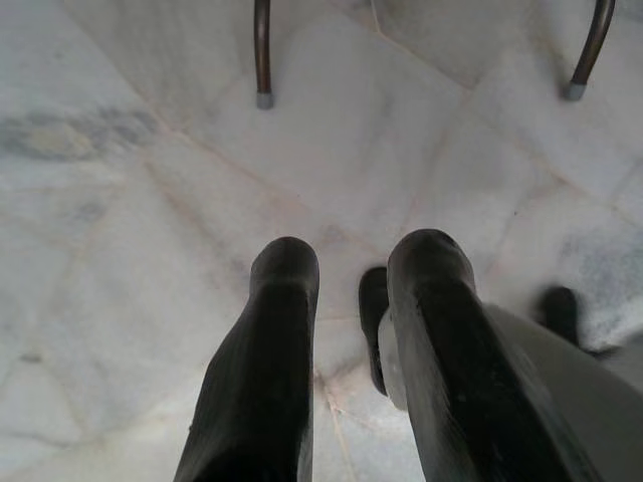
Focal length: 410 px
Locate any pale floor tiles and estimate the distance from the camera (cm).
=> 121,200, 59.3 cm
